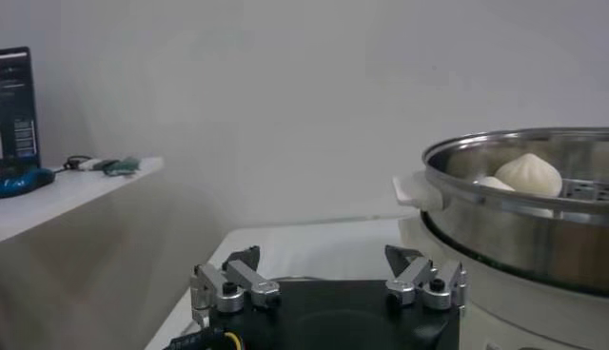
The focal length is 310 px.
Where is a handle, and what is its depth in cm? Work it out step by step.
Position in the image: (417, 195)
Opposite edges: (396, 198), (436, 189)
Apparent span = sqrt((436 - 396)^2 + (198 - 189)^2) = 41 px
True span: about 4.2 cm
Distance = focal length * true span / apparent span = 310 * 4.2 / 41 = 31.8 cm
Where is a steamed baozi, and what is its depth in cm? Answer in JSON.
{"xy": [527, 174], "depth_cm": 39.0}
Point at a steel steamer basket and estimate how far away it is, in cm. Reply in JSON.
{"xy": [538, 236], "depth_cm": 23.8}
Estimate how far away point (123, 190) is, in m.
0.78
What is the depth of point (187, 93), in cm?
69.9
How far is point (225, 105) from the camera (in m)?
0.70
